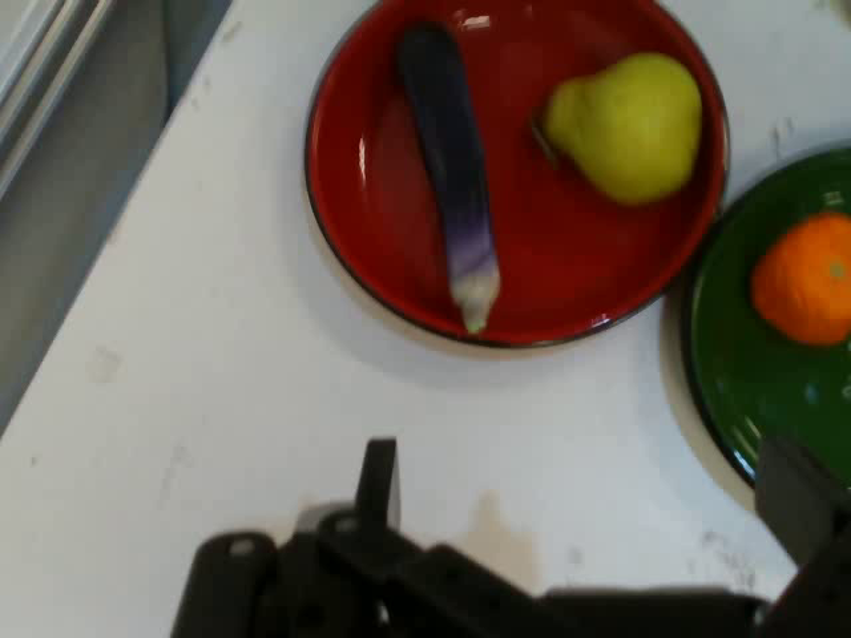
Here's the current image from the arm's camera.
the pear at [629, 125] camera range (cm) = 43.0
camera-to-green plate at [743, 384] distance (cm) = 45.4
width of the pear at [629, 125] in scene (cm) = 7.7
